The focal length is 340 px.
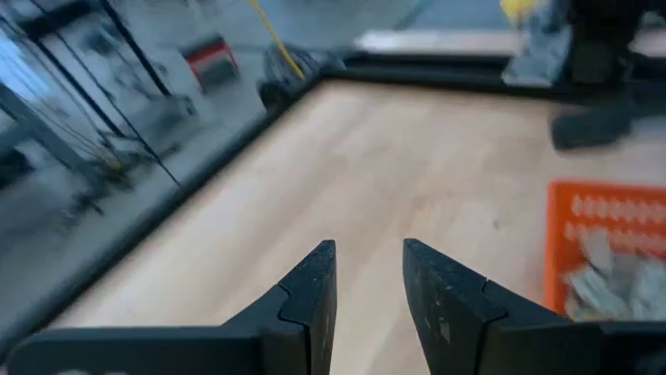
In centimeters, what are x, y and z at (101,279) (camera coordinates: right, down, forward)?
(-25.8, 9.8, 36.7)

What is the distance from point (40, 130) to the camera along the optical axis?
2033 mm

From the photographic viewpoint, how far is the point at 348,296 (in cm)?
27.4

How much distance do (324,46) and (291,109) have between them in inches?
107.98

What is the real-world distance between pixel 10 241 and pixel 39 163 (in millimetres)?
523

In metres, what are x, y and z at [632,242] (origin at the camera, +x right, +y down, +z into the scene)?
(0.200, 0.034, 0.225)

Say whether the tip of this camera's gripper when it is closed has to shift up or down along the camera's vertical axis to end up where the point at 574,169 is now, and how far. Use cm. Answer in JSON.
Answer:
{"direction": "up", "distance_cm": 3.9}

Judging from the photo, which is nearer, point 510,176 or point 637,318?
point 637,318

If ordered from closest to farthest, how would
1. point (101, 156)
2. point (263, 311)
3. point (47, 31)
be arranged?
point (263, 311) < point (47, 31) < point (101, 156)

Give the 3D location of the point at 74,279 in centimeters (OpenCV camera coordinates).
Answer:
(-27.6, 9.4, 35.2)

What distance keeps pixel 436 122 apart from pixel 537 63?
0.442ft

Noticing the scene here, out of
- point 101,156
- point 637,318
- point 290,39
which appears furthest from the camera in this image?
point 290,39

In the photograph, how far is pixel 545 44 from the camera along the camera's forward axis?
0.413 metres

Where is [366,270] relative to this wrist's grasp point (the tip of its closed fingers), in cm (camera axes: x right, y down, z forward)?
(1.6, 4.8, 17.7)

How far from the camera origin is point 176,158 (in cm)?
230.2

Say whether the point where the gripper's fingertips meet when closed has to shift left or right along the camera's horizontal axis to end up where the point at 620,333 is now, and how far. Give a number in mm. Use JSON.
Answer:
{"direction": "right", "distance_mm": 19}

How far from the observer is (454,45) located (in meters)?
0.527

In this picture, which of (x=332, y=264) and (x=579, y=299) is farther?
(x=579, y=299)

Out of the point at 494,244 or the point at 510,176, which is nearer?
the point at 494,244

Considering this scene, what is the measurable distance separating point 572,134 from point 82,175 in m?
2.923

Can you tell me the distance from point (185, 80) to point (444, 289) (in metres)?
3.773

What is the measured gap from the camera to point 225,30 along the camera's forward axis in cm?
422.6

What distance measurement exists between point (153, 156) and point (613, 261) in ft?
8.695

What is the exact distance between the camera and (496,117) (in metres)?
0.382

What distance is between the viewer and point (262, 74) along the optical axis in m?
2.946

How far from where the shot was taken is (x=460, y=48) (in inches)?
20.21

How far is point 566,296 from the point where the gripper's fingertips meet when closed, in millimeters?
182
